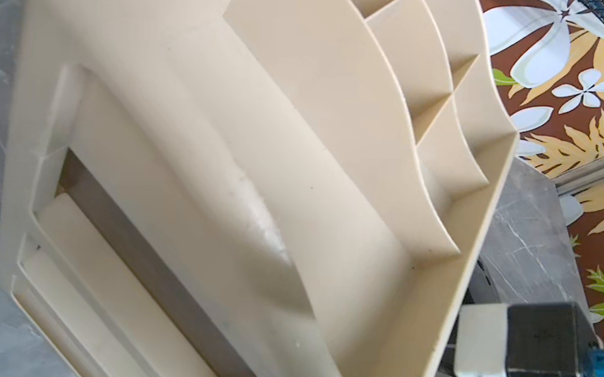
Estimate how far from the lens the point at x=410, y=209 is. [meters] A rough figure will do.
Answer:
0.21m
Is the point at x=293, y=10 nearer to the point the photo was taken from than the point at x=503, y=15? Answer yes or no.
Answer:
Yes
How much farther than the point at x=77, y=46 is the point at x=548, y=12 from the camera? [meters] A rough figure will do.
Answer:
0.49m
Work out how far the point at x=203, y=184 is from the camera's viewpoint. [meters] A rough figure will do.
Answer:
0.10m
The point at x=419, y=187 — depth? [meters] A rough figure will do.
Answer:
0.20m
